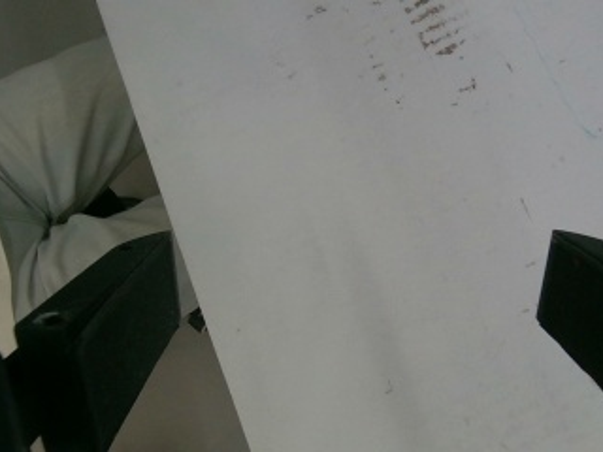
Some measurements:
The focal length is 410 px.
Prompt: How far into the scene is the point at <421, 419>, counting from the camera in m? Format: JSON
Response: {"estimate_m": 0.266}

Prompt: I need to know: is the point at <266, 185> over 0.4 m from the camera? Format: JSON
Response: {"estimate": false}

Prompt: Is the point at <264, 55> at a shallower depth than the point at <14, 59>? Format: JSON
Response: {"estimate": true}

